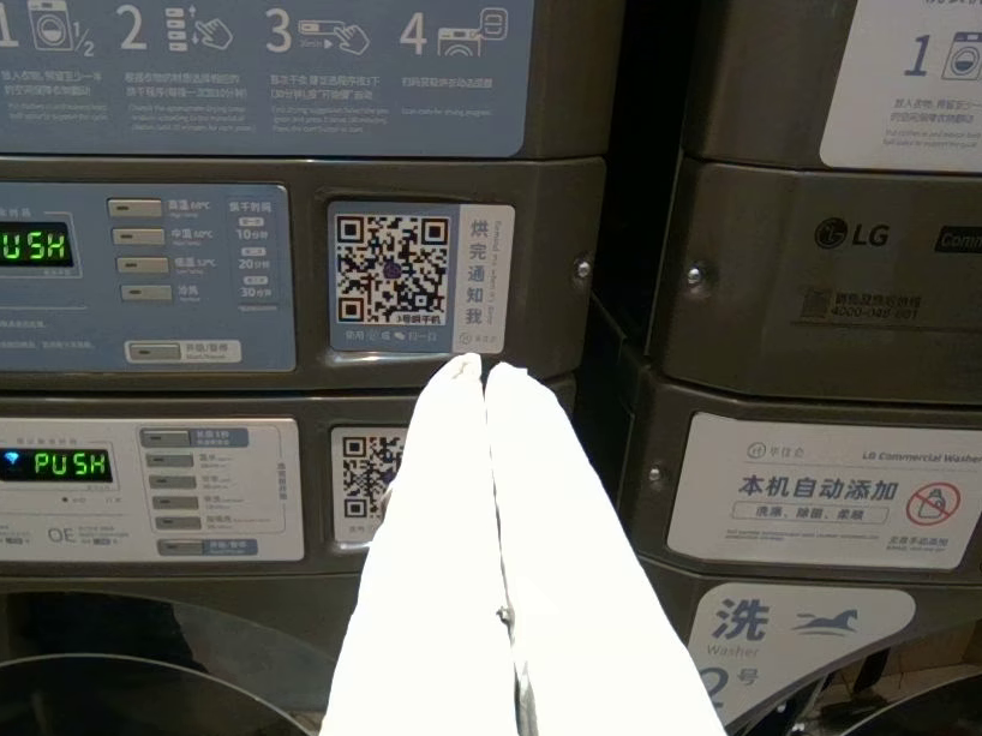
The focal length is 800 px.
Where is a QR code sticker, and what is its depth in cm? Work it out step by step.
Pixel: (391, 247)
Opposite edges: (336, 268), (450, 271)
Apparent size = sqrt((450 - 336)^2 + (271 - 268)^2) = 114 px
True size ≈ 6.3 cm
Distance from the camera = focal length * true size / apparent size = 800 * 6.3 / 114 = 44.2 cm
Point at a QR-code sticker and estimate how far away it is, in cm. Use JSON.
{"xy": [365, 448], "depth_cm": 48.8}
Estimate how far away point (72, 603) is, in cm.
54.7
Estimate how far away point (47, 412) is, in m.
0.46
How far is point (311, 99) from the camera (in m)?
0.39
